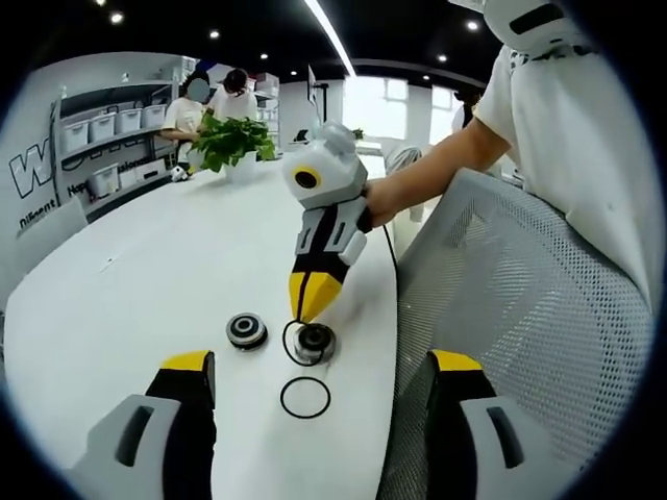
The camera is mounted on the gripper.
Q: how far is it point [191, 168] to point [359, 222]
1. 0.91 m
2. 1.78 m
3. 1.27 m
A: 3.
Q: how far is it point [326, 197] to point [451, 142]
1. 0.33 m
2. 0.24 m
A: 2.
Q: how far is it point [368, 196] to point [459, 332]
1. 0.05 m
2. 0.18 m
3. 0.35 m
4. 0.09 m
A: 2.
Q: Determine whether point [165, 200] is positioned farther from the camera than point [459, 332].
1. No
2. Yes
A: 2.
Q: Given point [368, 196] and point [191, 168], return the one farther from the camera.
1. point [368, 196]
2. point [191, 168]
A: 2.
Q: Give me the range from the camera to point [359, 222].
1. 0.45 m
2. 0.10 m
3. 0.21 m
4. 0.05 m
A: 3.
